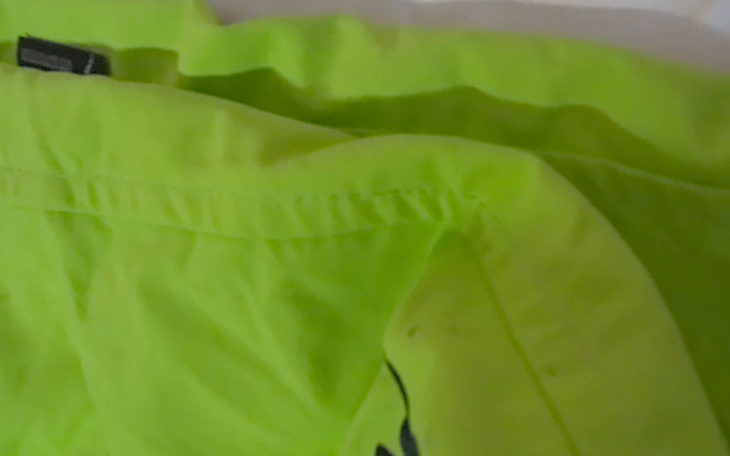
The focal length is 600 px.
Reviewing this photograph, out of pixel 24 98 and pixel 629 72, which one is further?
pixel 24 98

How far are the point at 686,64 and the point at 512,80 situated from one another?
2.9 cm

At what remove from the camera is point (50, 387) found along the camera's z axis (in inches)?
6.50

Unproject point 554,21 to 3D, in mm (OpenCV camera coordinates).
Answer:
(34, -34, 103)

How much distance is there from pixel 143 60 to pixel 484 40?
8.6cm

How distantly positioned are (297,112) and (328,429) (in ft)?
0.20

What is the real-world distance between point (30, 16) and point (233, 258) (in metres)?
0.09

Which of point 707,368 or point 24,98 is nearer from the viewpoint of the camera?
point 707,368

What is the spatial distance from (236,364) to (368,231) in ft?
0.14

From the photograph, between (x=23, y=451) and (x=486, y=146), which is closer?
(x=486, y=146)

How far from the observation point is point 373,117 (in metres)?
0.12

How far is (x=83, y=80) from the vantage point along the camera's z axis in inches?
5.89

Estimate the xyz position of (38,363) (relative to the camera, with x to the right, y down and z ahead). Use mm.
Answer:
(-82, 32, 165)

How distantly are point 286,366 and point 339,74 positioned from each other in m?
0.06

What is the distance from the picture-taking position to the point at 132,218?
145 millimetres

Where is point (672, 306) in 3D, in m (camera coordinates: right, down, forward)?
(0.050, 0.012, 0.093)

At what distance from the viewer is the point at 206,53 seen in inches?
5.48

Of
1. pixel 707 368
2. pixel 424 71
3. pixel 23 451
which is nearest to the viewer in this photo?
pixel 707 368

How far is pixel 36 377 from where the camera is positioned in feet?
0.54

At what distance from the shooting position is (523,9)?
10.5 centimetres

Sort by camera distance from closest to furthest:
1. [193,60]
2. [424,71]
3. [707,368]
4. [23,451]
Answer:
[707,368] < [424,71] < [193,60] < [23,451]

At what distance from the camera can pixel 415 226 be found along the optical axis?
0.372ft

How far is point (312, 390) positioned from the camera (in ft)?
0.42
